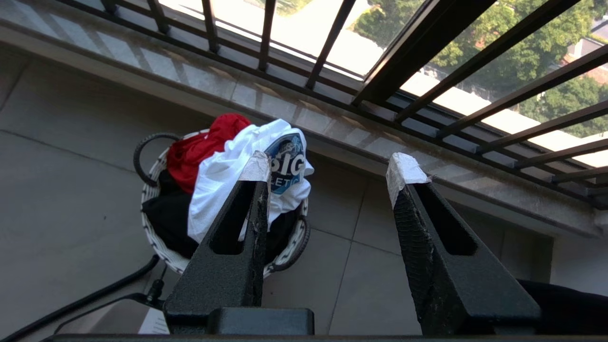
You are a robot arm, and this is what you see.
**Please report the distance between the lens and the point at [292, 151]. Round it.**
Approx. 62 cm

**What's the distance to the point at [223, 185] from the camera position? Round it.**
Approx. 60 cm

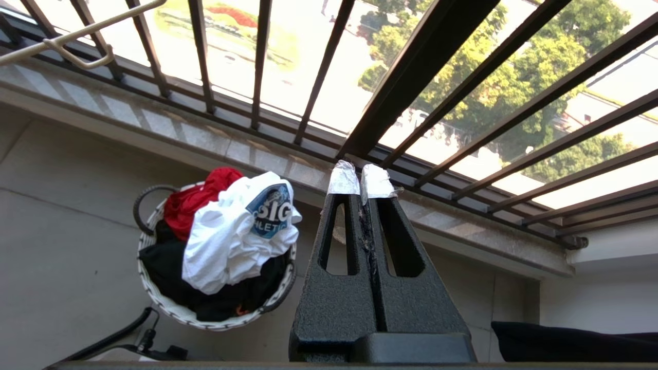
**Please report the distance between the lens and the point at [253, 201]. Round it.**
Approx. 74 cm

